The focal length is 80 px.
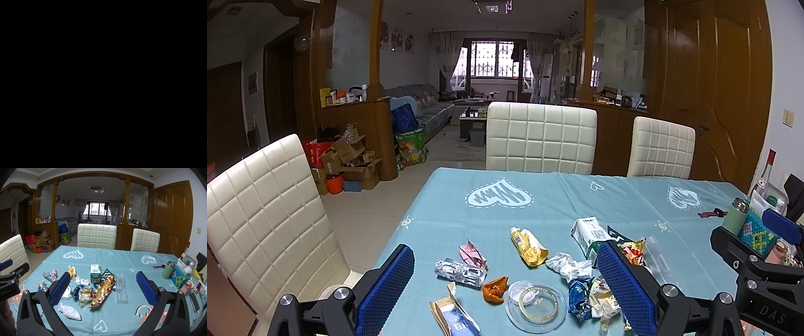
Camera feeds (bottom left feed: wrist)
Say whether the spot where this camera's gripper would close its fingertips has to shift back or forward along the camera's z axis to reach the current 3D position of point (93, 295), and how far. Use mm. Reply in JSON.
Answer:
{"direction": "forward", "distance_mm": 132}

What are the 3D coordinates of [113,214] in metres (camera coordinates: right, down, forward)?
(0.711, -2.446, 4.991)

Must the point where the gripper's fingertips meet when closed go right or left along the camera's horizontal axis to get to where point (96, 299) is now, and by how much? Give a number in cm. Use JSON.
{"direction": "left", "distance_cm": 2.7}

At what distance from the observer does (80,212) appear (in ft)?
16.234

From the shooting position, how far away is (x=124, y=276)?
377 millimetres

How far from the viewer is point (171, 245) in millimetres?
1132

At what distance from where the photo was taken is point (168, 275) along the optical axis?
35.8 centimetres

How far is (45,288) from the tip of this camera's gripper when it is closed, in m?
0.092

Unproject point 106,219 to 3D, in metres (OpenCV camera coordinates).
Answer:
(0.234, -2.093, 5.026)

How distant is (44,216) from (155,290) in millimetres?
2999

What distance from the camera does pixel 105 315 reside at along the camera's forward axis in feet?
0.693

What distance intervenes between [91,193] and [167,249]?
4.619m

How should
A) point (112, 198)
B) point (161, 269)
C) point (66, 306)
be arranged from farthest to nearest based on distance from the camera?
point (112, 198), point (161, 269), point (66, 306)

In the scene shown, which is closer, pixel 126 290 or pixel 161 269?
pixel 126 290

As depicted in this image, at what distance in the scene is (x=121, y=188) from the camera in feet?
9.187

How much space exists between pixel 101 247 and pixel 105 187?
3.626 meters

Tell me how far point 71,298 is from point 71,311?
0.075 metres

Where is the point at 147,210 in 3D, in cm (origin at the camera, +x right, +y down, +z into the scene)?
(131.7, -121.1, 187.6)

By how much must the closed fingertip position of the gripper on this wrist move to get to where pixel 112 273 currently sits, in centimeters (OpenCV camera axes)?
(5.1, 8.6, 29.7)

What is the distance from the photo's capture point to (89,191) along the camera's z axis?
339.9 centimetres

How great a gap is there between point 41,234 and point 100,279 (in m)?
2.438

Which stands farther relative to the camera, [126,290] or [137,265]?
[137,265]

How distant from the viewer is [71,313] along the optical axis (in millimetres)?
182

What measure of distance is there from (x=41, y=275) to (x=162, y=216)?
7.083 ft

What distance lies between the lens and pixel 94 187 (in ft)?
9.317

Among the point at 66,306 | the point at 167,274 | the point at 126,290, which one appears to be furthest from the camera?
the point at 167,274

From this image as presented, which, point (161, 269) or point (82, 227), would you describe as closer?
point (161, 269)
